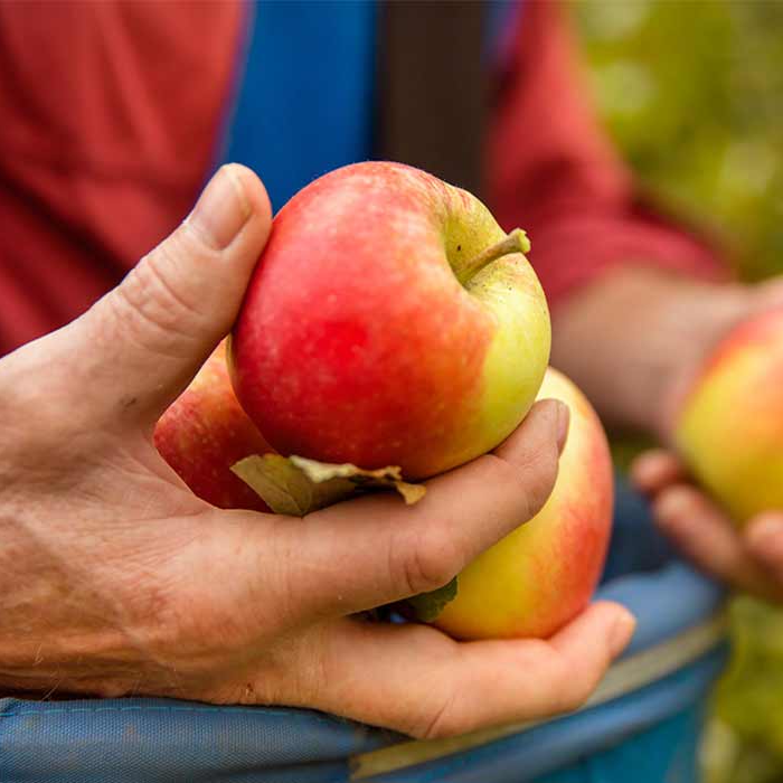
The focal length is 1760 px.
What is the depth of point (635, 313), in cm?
84.0
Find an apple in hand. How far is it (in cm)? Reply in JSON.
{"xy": [388, 326], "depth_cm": 46.9}
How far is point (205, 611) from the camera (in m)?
0.471
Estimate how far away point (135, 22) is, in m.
0.683
